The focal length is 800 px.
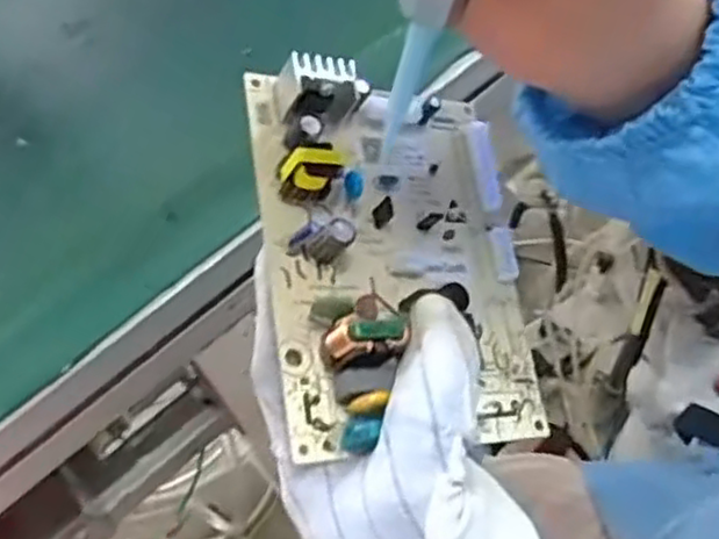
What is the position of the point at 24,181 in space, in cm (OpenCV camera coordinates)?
(-18.4, -4.8, 44.7)

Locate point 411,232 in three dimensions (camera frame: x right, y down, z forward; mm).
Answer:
(19, -14, 295)

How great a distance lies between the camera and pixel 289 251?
0.270 m

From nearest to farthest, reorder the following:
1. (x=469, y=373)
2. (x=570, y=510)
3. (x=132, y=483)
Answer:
(x=469, y=373), (x=132, y=483), (x=570, y=510)

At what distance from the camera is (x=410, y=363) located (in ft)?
0.812

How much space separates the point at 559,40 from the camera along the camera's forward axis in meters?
0.221

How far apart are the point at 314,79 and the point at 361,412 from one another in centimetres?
11.5

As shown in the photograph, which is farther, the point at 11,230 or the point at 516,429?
the point at 11,230

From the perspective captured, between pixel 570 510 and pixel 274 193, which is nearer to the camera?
pixel 274 193

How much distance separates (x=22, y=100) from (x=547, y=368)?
772 millimetres

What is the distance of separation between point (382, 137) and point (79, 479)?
31.1cm

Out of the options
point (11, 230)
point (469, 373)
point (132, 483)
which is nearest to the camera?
point (469, 373)

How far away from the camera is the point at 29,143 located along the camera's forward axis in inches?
18.14

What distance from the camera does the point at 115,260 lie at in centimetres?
41.1

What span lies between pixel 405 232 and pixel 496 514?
4.09 inches

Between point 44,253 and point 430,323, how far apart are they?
0.250 metres

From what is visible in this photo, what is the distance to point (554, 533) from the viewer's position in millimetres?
539

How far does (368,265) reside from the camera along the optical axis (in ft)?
0.923

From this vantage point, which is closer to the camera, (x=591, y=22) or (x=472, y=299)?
(x=591, y=22)

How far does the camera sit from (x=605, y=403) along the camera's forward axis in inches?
39.49

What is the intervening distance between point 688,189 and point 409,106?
0.386ft

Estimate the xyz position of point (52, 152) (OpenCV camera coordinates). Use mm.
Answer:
(-172, -66, 456)

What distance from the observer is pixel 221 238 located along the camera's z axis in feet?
1.346
